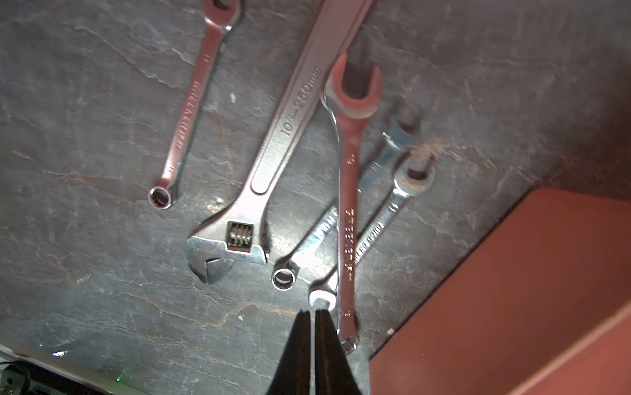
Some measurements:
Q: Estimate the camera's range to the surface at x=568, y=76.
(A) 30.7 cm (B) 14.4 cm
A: B
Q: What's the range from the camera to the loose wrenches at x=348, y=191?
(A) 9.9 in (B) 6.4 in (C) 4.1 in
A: B
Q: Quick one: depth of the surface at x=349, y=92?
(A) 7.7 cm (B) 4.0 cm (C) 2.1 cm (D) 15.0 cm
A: D
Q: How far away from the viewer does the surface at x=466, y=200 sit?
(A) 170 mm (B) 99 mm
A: A
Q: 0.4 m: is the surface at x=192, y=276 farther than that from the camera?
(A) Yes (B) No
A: B
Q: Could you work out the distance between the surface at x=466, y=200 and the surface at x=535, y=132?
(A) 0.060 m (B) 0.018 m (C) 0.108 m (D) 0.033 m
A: A
